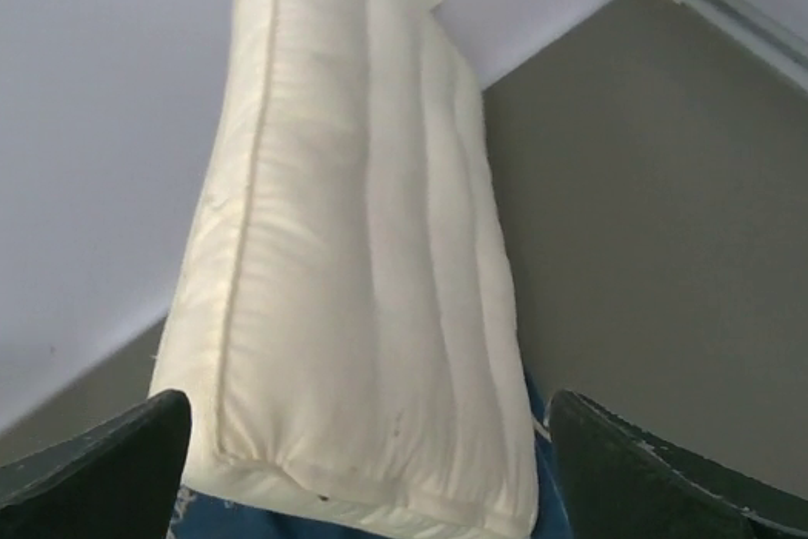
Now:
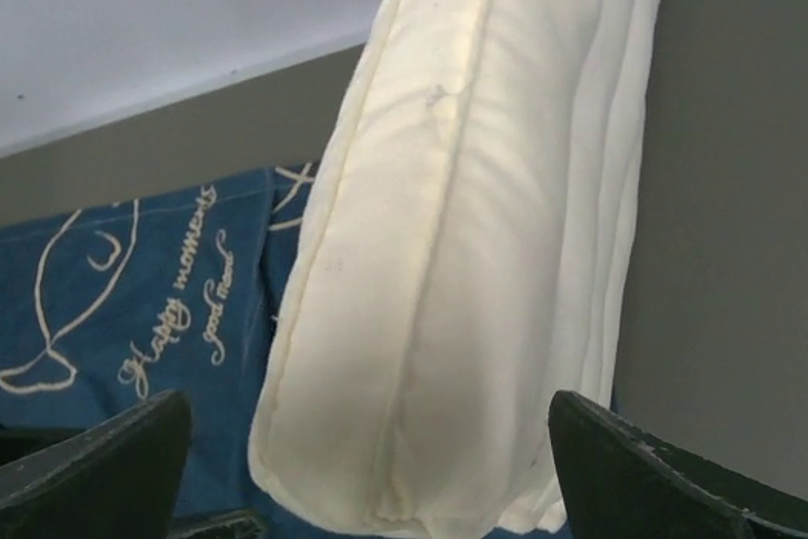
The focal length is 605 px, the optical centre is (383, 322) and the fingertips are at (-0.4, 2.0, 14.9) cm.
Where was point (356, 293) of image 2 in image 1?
[192, 326]
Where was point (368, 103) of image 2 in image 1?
[195, 223]
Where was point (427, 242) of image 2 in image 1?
[227, 281]
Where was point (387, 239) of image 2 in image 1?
[206, 289]
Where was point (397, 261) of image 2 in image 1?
[212, 298]
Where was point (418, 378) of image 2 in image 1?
[235, 361]
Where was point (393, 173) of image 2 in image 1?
[210, 250]
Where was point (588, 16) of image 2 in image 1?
[343, 132]
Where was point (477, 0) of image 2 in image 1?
[249, 145]
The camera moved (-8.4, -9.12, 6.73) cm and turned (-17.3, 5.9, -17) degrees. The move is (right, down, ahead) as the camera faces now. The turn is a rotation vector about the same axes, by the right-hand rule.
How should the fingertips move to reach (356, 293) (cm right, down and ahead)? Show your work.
Same point in image 1: (192, 326)
Lens distortion: small
Corrected for the turn = (192, 326) rotated by (17.3, -5.9, 17) degrees = (144, 63)
Disparity in y = 63 - 293 = -230 px
Pixels from centre = 63 - 322 = -259 px
Depth = (focal length * move down - pixels from centre * move ahead) / disparity = (605 * (-9.12) - (-259) * 6.73) / (-230) = (-5517.6 - (-1743.07)) / (-230) = -3774.53 / (-230) = 16.4 cm
Right of the camera = (x - centre x) * depth / focal length = (356 - 383) * 16.4 / 605 = -0.7 cm
Down from the camera = (y - centre y) * depth / focal length = (293 - 322) * 16.4 / 605 = -0.8 cm
From the fingertips = (right, down, depth) - fingertips = (-0.7, -0.8, 16.4) - (-0.4, 2.0, 14.9) = (-0.3, -2.8, 1.5) cm
Between the fingers? no
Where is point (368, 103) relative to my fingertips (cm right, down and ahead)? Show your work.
Same point in image 1: (195, 223)
Lens distortion: small
Corrected for the turn = (195, 223) rotated by (17.3, -5.9, 17) degrees = (171, -59)
Disparity in x = 171 - 368 = -197 px
Pixels from centre = 171 - 383 = -212 px
Depth = (focal length * move right - pixels from centre * move ahead) / disparity = (605 * (-8.4) - (-212) * 6.73) / (-197) = (-5082 - (-1426.76)) / (-197) = -3655.24 / (-197) = 18.6 cm
Right of the camera = (x - centre x) * depth / focal length = (368 - 383) * 18.6 / 605 = -0.5 cm
Down from the camera = (y - centre y) * depth / focal length = (103 - 322) * 18.6 / 605 = -6.7 cm
From the fingertips = (right, down, depth) - fingertips = (-0.5, -6.7, 18.6) - (-0.4, 2.0, 14.9) = (-0.1, -8.7, 3.7) cm
Between the fingers? no
